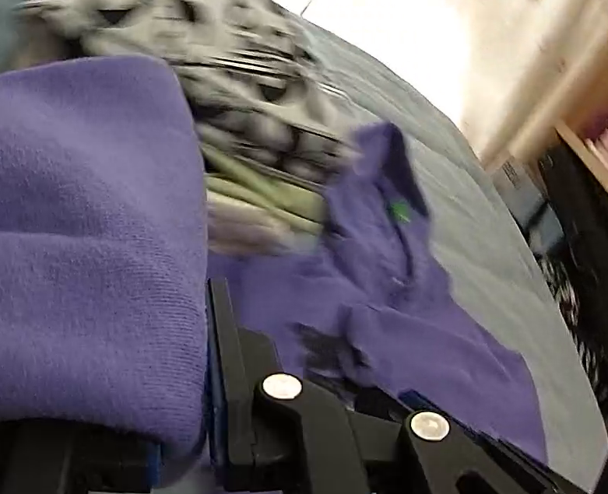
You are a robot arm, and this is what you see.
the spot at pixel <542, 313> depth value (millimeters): 898
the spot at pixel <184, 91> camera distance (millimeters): 323
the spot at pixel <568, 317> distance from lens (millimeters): 1174
